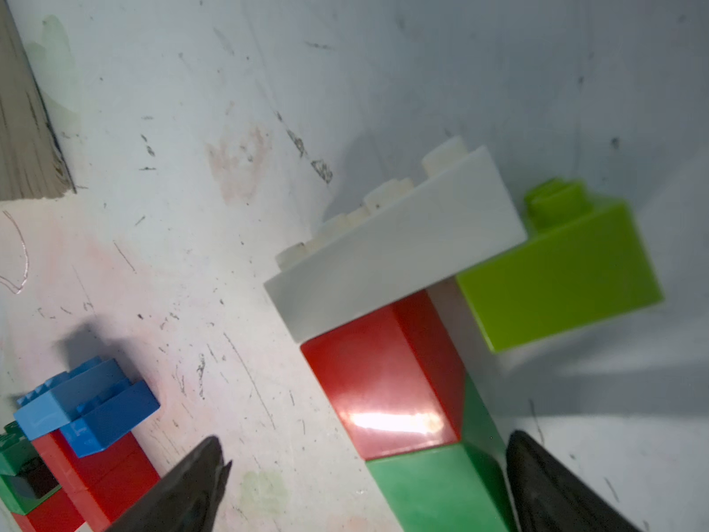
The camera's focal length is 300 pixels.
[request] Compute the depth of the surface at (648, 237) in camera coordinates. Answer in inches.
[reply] In camera coordinates, the surface at (648, 237) has a depth of 2.9 inches.
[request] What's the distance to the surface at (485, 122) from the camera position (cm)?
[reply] The camera is separated from the surface at (485, 122) by 8.3 centimeters.
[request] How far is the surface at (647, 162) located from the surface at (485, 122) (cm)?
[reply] The distance of the surface at (647, 162) from the surface at (485, 122) is about 3.8 centimeters.
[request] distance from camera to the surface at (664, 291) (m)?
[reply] From the lens, the surface at (664, 291) is about 0.076 meters away.
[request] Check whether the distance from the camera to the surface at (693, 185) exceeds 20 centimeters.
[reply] Nope.
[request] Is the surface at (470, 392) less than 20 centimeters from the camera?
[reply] Yep.
